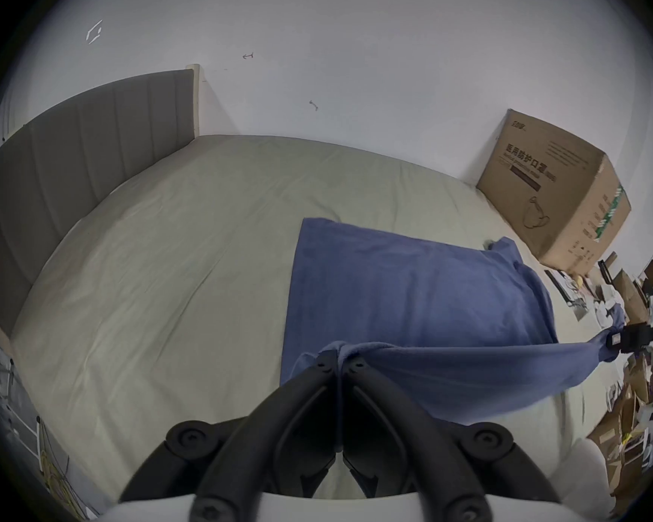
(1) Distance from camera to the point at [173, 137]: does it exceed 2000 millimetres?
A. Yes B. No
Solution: B
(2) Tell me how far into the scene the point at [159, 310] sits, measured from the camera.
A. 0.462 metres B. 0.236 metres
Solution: B
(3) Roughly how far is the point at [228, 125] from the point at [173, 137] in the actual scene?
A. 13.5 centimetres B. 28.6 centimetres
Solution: B
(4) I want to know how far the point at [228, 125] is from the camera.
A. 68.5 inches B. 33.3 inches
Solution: B
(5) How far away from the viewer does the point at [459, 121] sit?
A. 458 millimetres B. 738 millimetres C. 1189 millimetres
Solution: B
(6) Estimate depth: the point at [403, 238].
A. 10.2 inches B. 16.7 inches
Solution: B
